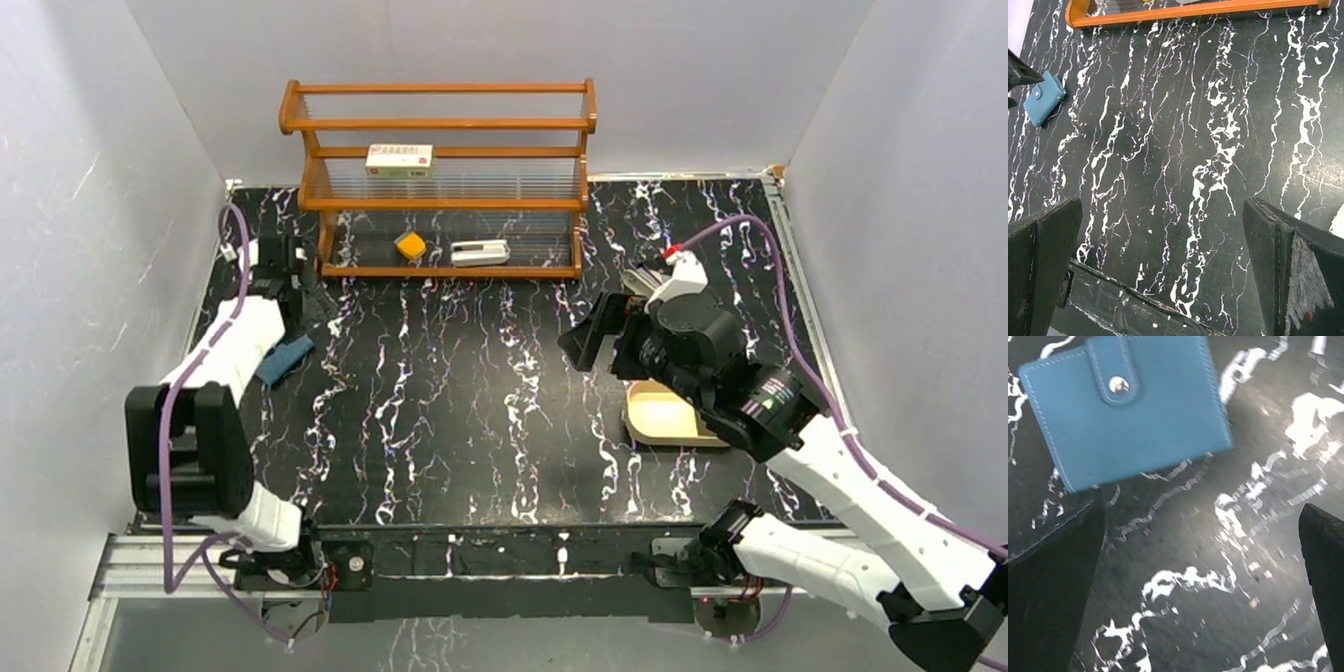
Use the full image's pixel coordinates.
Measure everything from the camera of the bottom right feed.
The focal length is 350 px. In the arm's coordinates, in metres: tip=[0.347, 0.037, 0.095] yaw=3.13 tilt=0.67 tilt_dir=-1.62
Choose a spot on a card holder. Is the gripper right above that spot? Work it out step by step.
Card holder: at (1125, 397)
Where the gripper would land: (1199, 473)
Error right in the image: about -0.041 m
Error up in the image: about 0.048 m
Image right, in the arm's axes = (cos(yaw), sin(yaw)) = (cos(3.13), sin(3.13)) = (-1.000, 0.012)
Image up, in the arm's axes = (-sin(yaw), cos(yaw)) = (-0.012, -1.000)
Move = error right * image right + error up * image up = -0.041 * (-1.000, 0.012) + 0.048 * (-0.012, -1.000) = (0.040, -0.048) m
Goal = tip + move = (0.347, 0.037) + (0.040, -0.048) = (0.387, -0.011) m
Distance to move = sqrt(0.040^2 + (-0.048)^2) = 0.062 m
Lined up (within 0.02 m)? 0.062 >= 0.02, so no
